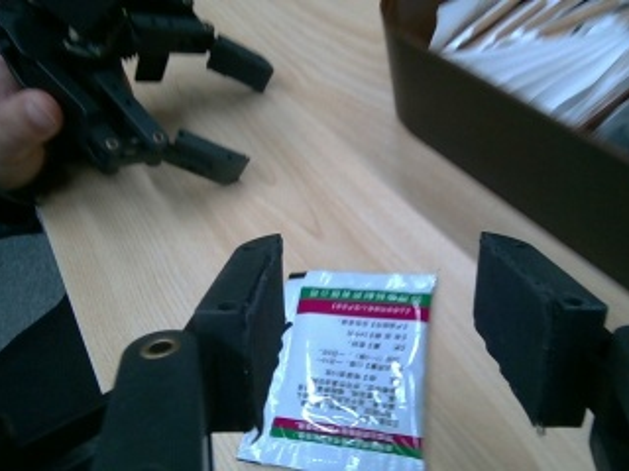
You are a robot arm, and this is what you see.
Q: Answer this for the image: the point at <551, 28> closer to the camera than the point located at <352, 369>? Yes or no?
A: no
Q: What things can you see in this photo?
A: Foil packet, box of papery items, black grippers, hand, wooden table
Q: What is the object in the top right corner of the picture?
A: It is a dark brown open container filled with white, papery-looking items.
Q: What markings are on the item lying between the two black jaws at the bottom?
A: It has green and dark pink stripes near its ends, with lines of small printed text between them.
Q: The point at <576, 238> is less than 0.4 m from camera, true? Yes or no?
A: yes
Q: is the point at <604, 279> closer than 0.1 m to the camera
Yes or no?
A: no
Q: Please compare the point at <405, 48> and the point located at <559, 185> and say which is nearer to the camera.
A: the point located at <559, 185>
